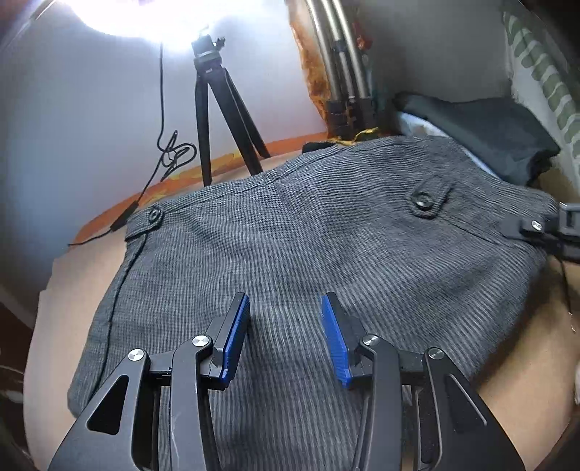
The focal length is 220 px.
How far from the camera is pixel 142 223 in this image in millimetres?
202

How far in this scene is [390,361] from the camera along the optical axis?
0.205 ft

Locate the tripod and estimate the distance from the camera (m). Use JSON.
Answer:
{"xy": [233, 123], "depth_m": 0.219}

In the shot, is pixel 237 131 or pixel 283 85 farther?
pixel 283 85

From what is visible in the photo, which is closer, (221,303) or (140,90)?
(221,303)

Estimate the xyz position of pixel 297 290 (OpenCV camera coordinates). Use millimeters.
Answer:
(7, 30, 133)

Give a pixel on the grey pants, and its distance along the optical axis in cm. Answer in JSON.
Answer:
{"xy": [290, 246], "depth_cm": 15.5}

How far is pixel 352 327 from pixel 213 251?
0.12 meters

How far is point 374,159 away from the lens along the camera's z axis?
0.20m

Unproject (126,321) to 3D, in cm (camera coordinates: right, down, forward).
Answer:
(-12.0, 6.1, 12.8)

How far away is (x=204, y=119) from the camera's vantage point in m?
0.23

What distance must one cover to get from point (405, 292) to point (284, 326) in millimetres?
72

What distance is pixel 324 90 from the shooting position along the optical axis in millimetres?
278

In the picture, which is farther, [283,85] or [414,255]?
[283,85]

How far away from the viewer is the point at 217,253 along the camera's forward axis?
0.17m

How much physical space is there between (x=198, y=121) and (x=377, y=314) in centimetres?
26.8

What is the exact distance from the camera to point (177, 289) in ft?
0.49

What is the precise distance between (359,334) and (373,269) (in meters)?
0.06

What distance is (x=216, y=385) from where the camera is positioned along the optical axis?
0.06 m
